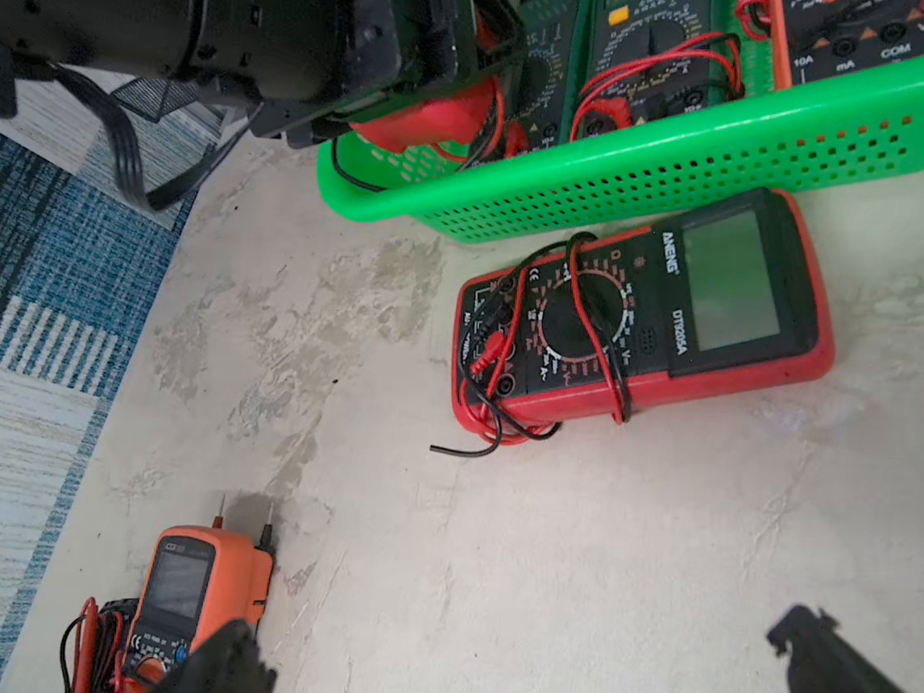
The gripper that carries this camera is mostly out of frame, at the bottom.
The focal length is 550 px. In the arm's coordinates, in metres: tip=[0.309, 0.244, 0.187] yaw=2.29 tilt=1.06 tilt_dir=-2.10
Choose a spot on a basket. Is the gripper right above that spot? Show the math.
Basket: at (677, 156)
Going straight down, the gripper lands at: (725, 667)
Error right in the image ≈ 0.028 m, ignoring height (the point only appears left of the landing spot because of the viewpoint)
Error up in the image ≈ 0.173 m
Image right, in the arm's axes = (cos(yaw), sin(yaw)) = (cos(2.29), sin(2.29)) = (-0.659, 0.752)
Image up, in the arm's axes = (-sin(yaw), cos(yaw)) = (-0.752, -0.659)
Move = error right × image right + error up × image up = 0.028 × (-0.659, 0.752) + 0.173 × (-0.752, -0.659) = (-0.149, -0.093) m
Target = tip + move = (0.309, 0.244) + (-0.149, -0.093) = (0.160, 0.151) m
Distance to move = √((-0.149)² + (-0.093)²) = 0.176 m
Lined up (within 0.02 m)? 0.176 ≥ 0.02, so no
